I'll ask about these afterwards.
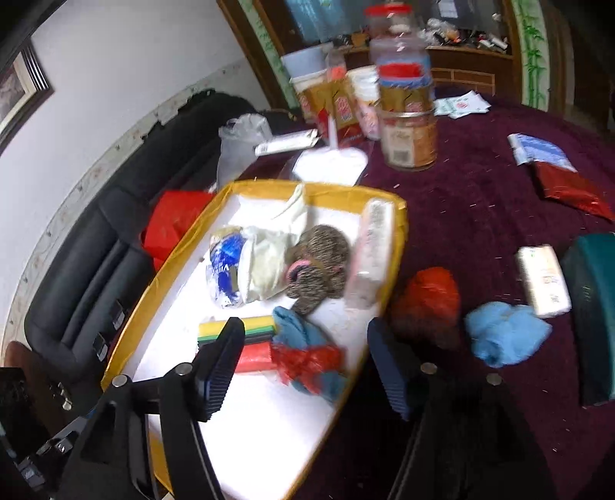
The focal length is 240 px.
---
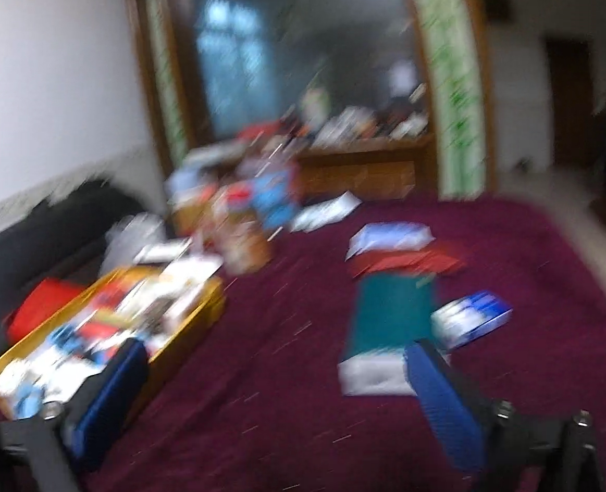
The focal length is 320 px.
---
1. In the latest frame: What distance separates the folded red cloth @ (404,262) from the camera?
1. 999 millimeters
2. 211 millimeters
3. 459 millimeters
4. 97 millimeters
3.
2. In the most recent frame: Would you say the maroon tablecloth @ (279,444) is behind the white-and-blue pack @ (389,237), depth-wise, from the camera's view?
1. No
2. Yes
1.
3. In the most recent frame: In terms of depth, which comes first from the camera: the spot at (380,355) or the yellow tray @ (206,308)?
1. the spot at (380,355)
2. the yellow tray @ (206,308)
1.
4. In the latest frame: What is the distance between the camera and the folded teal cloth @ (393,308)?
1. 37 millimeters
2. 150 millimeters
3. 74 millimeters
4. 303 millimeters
4.
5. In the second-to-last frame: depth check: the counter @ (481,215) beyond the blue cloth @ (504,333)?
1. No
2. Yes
2.
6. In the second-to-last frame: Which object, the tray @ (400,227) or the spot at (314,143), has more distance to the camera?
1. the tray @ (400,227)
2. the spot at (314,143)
2.
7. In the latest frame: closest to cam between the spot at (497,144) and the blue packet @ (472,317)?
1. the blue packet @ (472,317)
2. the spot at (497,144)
1.
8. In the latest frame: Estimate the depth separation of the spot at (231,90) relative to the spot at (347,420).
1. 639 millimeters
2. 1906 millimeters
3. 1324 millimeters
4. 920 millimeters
3.
